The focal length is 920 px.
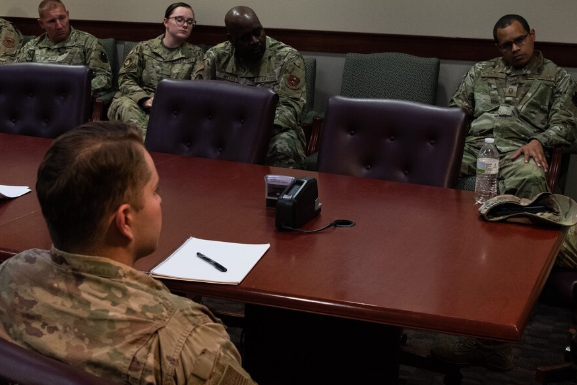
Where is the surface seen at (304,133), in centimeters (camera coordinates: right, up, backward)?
(8, 31, -479)

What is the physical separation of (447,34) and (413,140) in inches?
82.4

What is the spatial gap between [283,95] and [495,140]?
3.50 ft

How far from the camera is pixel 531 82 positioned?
15.0 ft

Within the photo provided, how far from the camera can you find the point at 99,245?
148 cm

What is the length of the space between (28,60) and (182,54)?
105 centimetres

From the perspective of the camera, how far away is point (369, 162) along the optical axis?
3269 mm

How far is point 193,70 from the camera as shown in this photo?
507cm

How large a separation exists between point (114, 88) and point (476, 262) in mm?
3863

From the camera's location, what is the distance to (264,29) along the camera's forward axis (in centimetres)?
539

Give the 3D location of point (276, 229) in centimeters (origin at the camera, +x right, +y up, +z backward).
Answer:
(-3, -10, -243)

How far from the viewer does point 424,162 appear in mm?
3172

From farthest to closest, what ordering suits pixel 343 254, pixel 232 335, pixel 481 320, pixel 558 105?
pixel 558 105 → pixel 232 335 → pixel 343 254 → pixel 481 320

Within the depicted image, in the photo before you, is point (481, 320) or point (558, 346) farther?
point (558, 346)

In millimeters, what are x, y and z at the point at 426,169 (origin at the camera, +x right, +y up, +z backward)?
(472, 80, -3164)

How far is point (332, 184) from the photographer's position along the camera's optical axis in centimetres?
293

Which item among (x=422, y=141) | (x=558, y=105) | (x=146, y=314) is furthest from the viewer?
(x=558, y=105)

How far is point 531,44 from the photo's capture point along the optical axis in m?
4.57

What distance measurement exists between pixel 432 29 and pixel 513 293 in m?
3.36

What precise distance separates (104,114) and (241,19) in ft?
3.83

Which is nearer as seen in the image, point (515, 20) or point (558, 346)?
point (558, 346)

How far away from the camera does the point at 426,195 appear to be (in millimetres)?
2837

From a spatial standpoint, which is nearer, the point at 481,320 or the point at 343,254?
the point at 481,320
